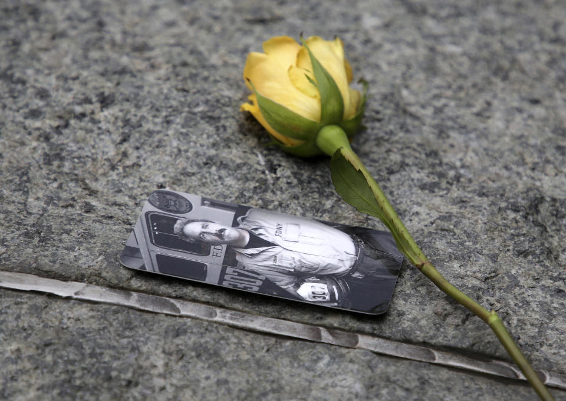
Prompt: How wide do my fingers need to spread to hold the yellow rose in inches? Answer in JSON.
Response: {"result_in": 1.7}

Prompt: Next, the distance between the photograph card near x=264, y=253 and the yellow rose near x=302, y=92. (Unit: inches) Answer in JSON.
Response: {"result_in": 2.2}

Prompt: In this picture, how far from the camera is the yellow rose in inches? Answer in JSON.
Response: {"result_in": 10.5}

